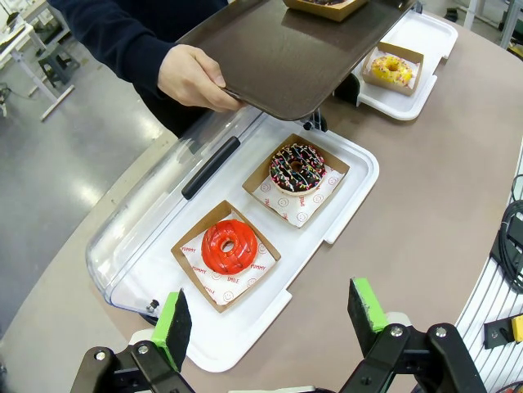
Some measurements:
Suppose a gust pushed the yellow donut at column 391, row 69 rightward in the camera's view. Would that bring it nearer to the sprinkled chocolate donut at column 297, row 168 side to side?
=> no
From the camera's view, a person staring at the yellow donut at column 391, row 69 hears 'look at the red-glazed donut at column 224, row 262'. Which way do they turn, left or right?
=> left
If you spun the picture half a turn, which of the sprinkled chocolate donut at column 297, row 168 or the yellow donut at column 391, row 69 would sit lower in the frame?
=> the yellow donut
